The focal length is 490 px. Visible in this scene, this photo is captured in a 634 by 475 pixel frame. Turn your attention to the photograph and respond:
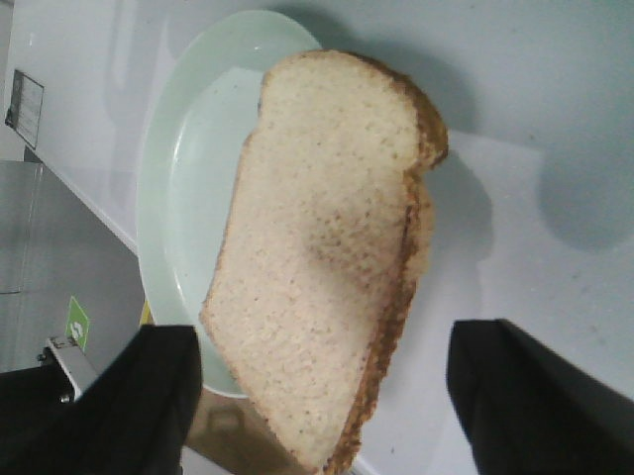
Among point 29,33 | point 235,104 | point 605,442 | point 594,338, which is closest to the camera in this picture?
point 605,442

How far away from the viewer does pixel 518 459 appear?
74mm

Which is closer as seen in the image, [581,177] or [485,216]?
[581,177]

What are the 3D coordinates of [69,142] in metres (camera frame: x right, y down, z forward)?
(-0.226, -0.078, 0.456)

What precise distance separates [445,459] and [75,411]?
0.137 meters

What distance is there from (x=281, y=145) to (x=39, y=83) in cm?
44.9

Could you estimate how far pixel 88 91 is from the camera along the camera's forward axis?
16.86 inches

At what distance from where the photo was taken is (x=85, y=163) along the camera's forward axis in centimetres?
43.0

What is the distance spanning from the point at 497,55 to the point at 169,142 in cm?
20.2

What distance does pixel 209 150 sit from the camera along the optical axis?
0.926ft

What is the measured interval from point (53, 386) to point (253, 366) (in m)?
0.345

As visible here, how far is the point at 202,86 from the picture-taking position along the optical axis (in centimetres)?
28.3

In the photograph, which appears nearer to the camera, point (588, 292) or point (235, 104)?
point (588, 292)

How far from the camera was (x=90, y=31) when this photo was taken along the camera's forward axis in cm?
42.8

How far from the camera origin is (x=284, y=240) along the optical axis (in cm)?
19.6

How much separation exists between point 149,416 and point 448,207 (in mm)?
129

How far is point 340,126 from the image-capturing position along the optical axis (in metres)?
0.170

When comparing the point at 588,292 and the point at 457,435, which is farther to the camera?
the point at 457,435

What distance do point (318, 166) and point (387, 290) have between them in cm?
5.5

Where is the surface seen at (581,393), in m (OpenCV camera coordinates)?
(0.044, 0.027, 0.080)

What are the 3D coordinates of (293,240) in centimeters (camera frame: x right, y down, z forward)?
(-0.8, 0.6, 19.1)

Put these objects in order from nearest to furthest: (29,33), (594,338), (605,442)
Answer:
(605,442), (594,338), (29,33)

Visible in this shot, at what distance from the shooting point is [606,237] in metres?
0.144
